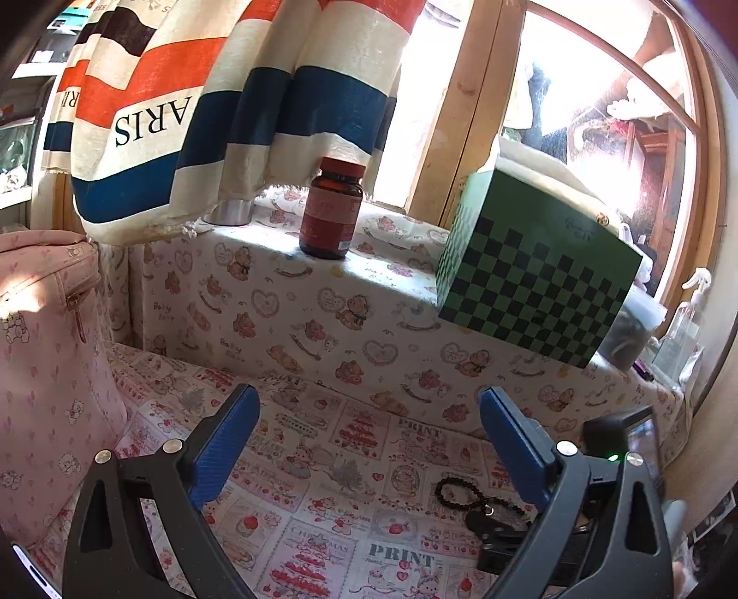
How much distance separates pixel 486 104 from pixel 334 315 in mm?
361

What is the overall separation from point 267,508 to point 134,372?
0.212 meters

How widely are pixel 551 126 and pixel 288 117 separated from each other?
2.494ft

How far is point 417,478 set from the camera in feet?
0.759

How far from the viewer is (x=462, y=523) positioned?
7.51 inches

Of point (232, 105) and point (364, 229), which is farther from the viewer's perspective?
point (364, 229)

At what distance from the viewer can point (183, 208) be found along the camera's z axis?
18.7cm

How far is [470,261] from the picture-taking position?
0.682 feet

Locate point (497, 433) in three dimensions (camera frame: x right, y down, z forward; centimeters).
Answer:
(4.7, 4.5, 8.7)

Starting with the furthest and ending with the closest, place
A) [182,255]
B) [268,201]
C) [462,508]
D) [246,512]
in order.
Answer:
[268,201]
[182,255]
[462,508]
[246,512]

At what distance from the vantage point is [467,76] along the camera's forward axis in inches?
11.27

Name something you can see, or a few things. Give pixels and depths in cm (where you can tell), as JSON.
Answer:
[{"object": "necklace", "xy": [466, 496]}, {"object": "green checkered box", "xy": [534, 280], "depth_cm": 20.1}, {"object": "cloth-covered ledge", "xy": [287, 276], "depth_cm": 27.0}, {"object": "striped curtain", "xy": [194, 101]}, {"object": "pink bag", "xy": [42, 341]}, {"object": "brown bottle", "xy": [332, 212], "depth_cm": 26.2}]

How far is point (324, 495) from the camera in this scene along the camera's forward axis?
195 millimetres

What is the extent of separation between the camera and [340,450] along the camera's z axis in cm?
24.5

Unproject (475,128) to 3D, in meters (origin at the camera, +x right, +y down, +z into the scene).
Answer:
(0.151, -0.252, 0.318)

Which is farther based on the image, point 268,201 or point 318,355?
point 268,201

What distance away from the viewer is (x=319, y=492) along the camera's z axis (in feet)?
0.643

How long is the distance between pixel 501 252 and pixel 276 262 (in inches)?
8.10
